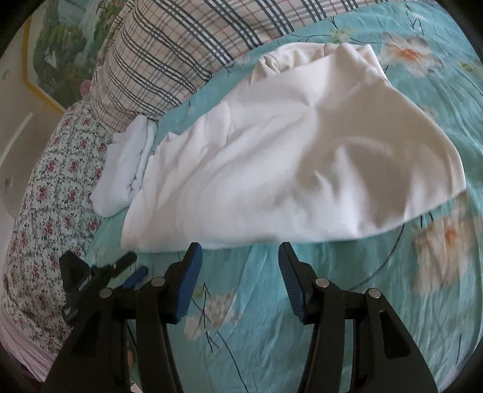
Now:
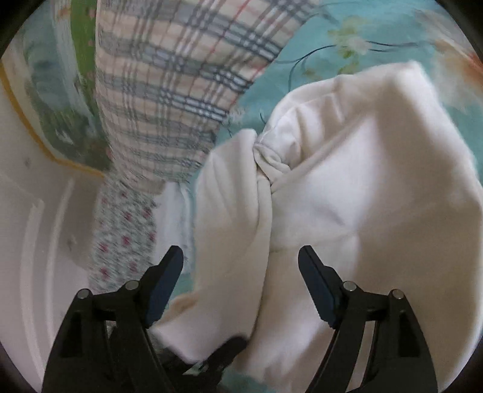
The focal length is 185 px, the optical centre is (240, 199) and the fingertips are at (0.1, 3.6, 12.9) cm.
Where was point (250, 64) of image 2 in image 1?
[268, 33]
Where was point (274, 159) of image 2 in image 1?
[275, 65]
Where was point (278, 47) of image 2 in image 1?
[292, 29]
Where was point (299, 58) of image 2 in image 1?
[304, 36]
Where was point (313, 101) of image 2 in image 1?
[307, 50]
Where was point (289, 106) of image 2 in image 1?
[291, 47]
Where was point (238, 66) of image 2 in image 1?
[260, 31]
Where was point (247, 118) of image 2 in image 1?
[251, 62]
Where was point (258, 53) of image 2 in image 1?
[278, 28]
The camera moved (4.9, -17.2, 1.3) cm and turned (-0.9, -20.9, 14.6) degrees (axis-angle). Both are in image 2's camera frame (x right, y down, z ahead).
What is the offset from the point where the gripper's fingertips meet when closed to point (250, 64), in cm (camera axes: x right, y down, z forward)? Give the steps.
Match in image 1: (268, 33)
Lens distortion: too large to triangulate
Depth ≈ 23.1 cm
Right of the camera ≈ 1.7 cm
Down from the camera ≈ -20.8 cm
Offset = (right, down, depth) - fingertips = (1.7, -20.8, 23.1) - (0.1, 3.6, 12.9) = (1.6, -24.4, 10.2) cm
Between the fingers? no
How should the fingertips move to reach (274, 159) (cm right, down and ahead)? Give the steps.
Match in image 1: (275, 65)
Lens distortion: too large to triangulate
Depth ≈ 18.8 cm
Right of the camera ≈ 3.6 cm
Down from the camera ≈ -4.2 cm
Offset = (right, down, depth) - fingertips = (3.6, -4.2, 18.8) - (0.1, 3.6, 12.9) = (3.5, -7.8, 5.9) cm
Between the fingers? no
